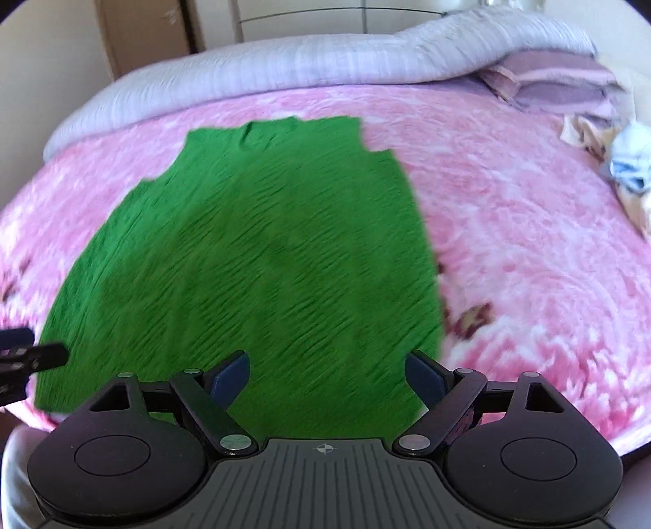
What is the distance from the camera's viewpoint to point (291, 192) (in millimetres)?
306

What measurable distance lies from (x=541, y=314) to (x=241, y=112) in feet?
2.234

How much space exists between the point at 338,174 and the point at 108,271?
271 millimetres

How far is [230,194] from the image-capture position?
316 mm

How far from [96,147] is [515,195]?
1.043 meters

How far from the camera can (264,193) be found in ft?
1.013

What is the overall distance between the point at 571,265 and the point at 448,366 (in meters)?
0.188

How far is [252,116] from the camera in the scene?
0.570 metres

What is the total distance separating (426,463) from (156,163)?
0.617m

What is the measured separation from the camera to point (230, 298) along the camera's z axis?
213mm

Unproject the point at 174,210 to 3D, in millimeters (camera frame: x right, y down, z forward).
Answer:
(-172, -82, 310)

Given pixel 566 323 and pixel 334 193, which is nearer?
pixel 566 323

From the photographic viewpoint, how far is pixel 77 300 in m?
0.234

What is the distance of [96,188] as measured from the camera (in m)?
0.475

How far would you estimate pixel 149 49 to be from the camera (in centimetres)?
141.5

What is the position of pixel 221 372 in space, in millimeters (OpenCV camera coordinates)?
(-37, 32, 100)

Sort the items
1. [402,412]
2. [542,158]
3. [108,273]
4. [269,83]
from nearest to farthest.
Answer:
[402,412]
[108,273]
[542,158]
[269,83]

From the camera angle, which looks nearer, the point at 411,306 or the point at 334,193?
the point at 411,306

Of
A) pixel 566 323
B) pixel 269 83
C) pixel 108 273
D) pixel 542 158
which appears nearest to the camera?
pixel 566 323

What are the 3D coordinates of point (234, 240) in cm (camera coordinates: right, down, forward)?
(-8.0, -3.7, 25.5)

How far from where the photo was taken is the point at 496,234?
10.68 inches

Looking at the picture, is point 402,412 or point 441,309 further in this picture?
point 441,309

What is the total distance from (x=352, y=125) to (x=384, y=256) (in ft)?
1.061
